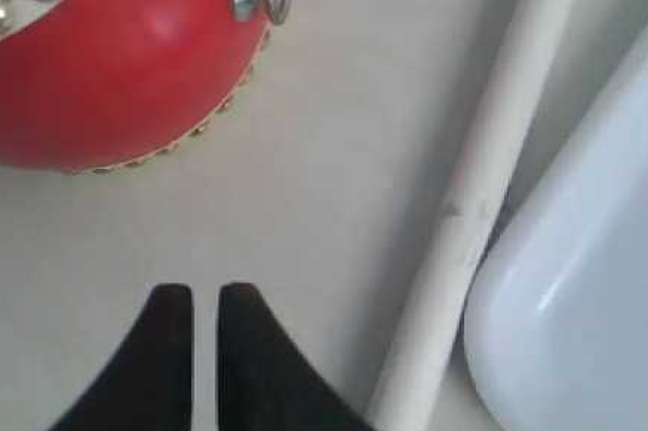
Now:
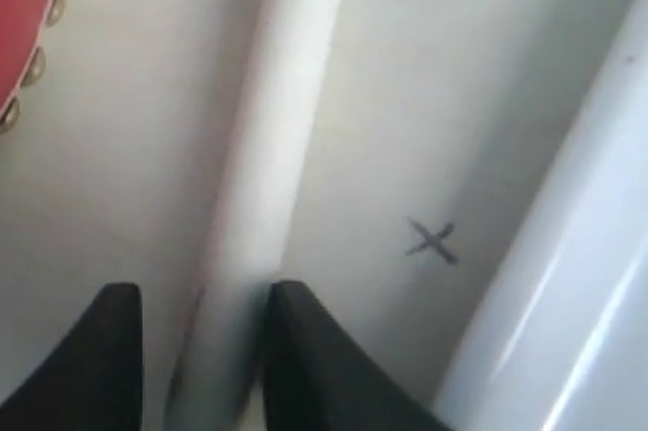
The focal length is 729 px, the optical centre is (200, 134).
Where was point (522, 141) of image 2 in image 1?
[555, 150]
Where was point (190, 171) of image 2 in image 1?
[338, 151]
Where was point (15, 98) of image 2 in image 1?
[228, 96]
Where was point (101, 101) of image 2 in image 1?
[283, 104]
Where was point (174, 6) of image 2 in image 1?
[336, 49]
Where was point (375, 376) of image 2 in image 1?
on the gripper
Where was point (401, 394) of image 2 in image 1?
on the gripper
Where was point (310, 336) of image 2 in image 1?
on the gripper
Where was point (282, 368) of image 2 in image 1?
on the gripper
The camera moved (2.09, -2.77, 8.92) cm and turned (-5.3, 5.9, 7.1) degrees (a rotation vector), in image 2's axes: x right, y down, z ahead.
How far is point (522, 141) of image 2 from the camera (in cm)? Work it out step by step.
Same point in image 1: (555, 150)
Lens distortion: small
With the camera's turn undone = (555, 150) rotated by (5.3, -5.9, -7.1) degrees = (463, 45)
Parallax in y = 45 - 141 = -96 px
Pixels from centre = 45 - 134 = -89 px
Depth = (focal length · move down - pixels from centre · move ahead) / parallax = (729 · (-2.77) - (-89) · 8.92) / (-96) = (-2019.33 - (-793.88)) / (-96) = -1225.45 / (-96) = 12.8 cm
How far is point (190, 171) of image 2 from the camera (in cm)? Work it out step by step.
Same point in image 1: (338, 151)
Lens distortion: small
With the camera's turn undone = (338, 151) rotated by (5.3, -5.9, -7.1) degrees = (259, 71)
Parallax in y = 71 - 171 = -100 px
Pixels from centre = 71 - 134 = -63 px
Depth = (focal length · move down - pixels from centre · move ahead) / parallax = (729 · (-2.77) - (-63) · 8.92) / (-100) = (-2019.33 - (-561.96)) / (-100) = -1457.37 / (-100) = 14.6 cm
